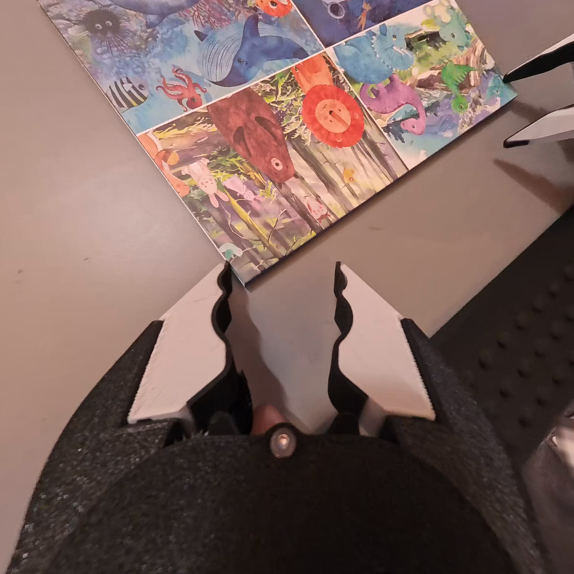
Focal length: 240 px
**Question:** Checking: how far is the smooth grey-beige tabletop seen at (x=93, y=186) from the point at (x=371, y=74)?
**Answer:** 22.1 cm.

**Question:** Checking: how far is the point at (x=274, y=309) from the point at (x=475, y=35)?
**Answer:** 31.9 cm.

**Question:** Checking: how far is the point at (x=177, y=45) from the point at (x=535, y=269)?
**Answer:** 31.1 cm.

